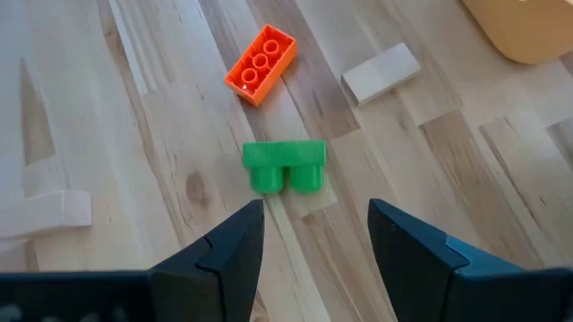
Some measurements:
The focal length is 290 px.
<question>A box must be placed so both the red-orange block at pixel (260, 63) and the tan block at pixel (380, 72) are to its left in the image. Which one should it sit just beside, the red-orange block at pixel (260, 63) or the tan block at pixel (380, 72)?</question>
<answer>The tan block</answer>
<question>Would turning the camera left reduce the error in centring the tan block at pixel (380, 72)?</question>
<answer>No</answer>
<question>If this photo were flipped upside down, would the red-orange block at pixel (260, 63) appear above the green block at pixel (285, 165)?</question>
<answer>No</answer>
